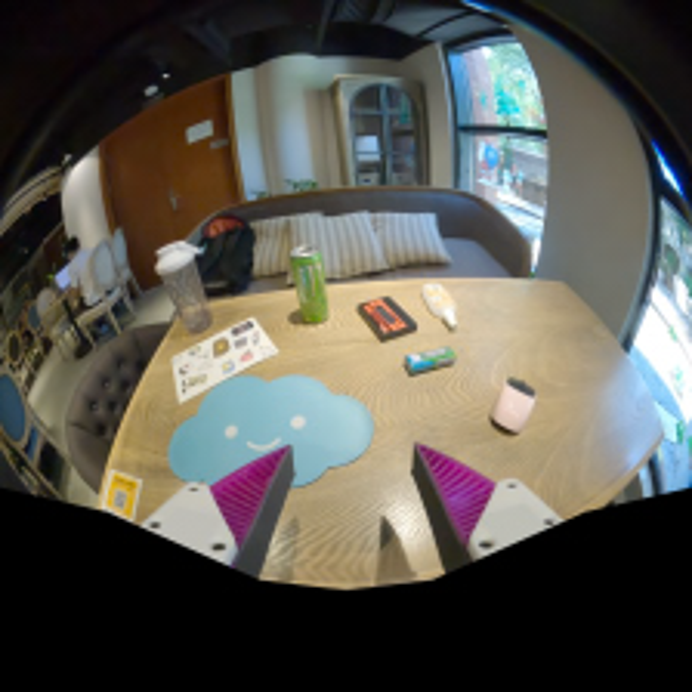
The spot at (449, 202) is how far from the camera, in meters? Tell me briefly.
Answer: 1.316 m.
What is the depth value of the green bottle, in meters? Tell me briefly.
Answer: It's 0.496 m away.
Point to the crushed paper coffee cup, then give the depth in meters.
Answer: I don't see the crushed paper coffee cup anywhere in the frame.
Report the depth value at the spot at (165, 452). (in meters) Tell me briefly.
Answer: The depth is 0.336 m.
At which pixel can you see a tall pale cup, and how far away, in meters?
Answer: (186, 288), 0.501 m
